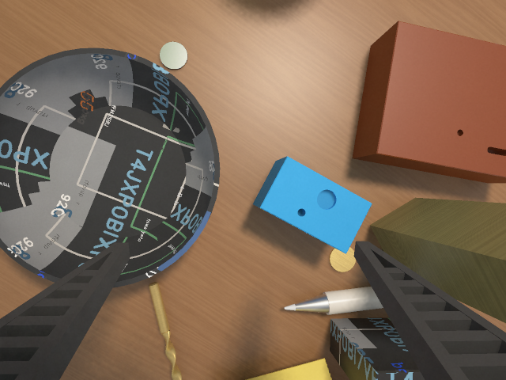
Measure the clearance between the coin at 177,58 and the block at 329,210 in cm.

9.0

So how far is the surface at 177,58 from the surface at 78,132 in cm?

8.2

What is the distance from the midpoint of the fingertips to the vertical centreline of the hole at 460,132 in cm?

15.5

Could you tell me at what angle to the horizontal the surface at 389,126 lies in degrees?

0

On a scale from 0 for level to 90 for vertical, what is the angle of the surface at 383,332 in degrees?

90

